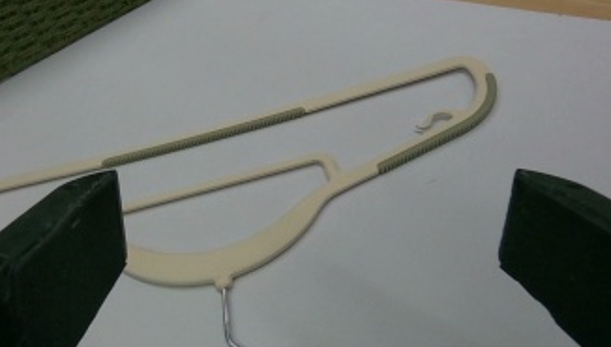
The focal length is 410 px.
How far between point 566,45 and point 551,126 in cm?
9.7

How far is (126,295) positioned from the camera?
205 millimetres

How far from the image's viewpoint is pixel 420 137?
25.7cm

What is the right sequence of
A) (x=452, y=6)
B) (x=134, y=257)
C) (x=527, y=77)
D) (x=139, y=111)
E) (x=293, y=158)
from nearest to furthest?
(x=134, y=257) → (x=293, y=158) → (x=527, y=77) → (x=139, y=111) → (x=452, y=6)

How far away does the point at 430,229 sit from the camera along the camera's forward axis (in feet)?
0.704

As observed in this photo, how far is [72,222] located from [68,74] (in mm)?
378

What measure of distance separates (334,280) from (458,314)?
0.182 feet

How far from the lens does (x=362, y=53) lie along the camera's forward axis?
0.339 m

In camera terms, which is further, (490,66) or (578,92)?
(490,66)

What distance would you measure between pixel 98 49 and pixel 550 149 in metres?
0.410

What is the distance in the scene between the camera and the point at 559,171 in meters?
0.231

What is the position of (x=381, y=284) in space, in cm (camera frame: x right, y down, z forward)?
(3.5, 5.2, 19.6)

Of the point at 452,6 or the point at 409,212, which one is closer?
the point at 409,212

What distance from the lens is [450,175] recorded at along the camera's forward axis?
238 mm

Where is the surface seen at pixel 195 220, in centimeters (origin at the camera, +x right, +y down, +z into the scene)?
(-6.4, 2.7, 23.5)

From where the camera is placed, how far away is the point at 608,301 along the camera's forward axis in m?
0.073

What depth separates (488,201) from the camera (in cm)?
22.2
